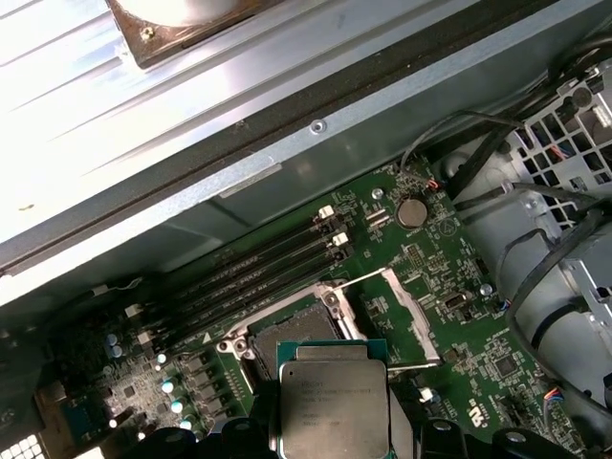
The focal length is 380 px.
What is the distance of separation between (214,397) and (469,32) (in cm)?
25.6

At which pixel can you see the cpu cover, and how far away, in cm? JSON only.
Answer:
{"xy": [416, 316], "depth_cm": 25.8}

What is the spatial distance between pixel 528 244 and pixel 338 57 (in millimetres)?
202

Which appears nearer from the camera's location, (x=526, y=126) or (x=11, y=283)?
(x=11, y=283)

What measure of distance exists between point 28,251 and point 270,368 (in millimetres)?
176

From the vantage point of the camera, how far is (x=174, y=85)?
11.88 inches

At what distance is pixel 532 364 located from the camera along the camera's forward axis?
0.844ft

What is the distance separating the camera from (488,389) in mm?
257

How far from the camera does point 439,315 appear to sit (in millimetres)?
262

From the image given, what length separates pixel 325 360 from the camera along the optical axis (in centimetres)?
14.8

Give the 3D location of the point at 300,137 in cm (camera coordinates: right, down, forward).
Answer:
(-0.2, -3.2, 12.4)

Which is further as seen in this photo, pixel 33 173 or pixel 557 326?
pixel 33 173

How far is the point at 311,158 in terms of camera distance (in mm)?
173

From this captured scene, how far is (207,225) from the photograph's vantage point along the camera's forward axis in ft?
0.666

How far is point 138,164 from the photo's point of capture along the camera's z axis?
0.974 ft

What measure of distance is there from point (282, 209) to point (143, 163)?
0.408 ft

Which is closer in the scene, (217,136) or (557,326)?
(217,136)

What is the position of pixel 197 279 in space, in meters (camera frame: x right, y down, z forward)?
(-0.078, 0.032, 0.270)
